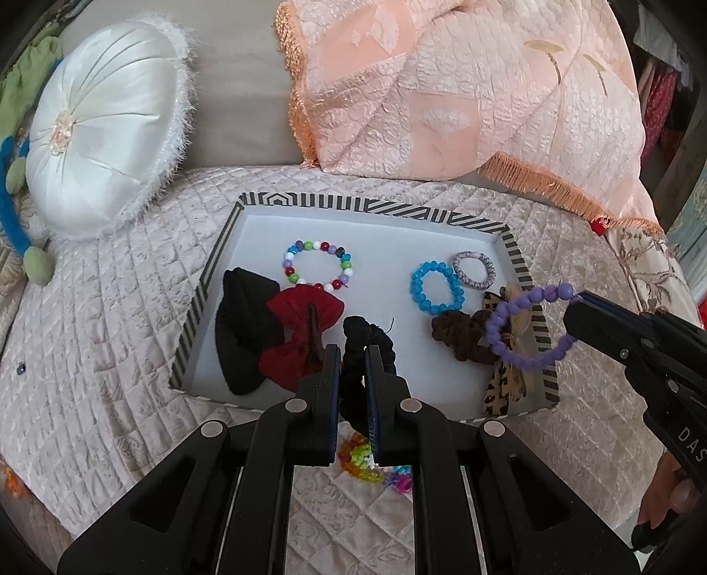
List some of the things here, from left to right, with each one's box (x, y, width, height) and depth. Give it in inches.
- red hair bow: [258, 284, 86, 108], 8.4 in
- colorful bead bracelet: [282, 241, 71, 52], 10.9 in
- colorful bead bracelet: [338, 433, 75, 61], 6.8 in
- blue bead bracelet: [410, 261, 54, 54], 10.3 in
- brown scrunchie: [431, 309, 67, 56], 8.8 in
- colorful bead bracelet: [452, 251, 44, 39], 10.6 in
- leopard print bow: [483, 284, 49, 132], 7.5 in

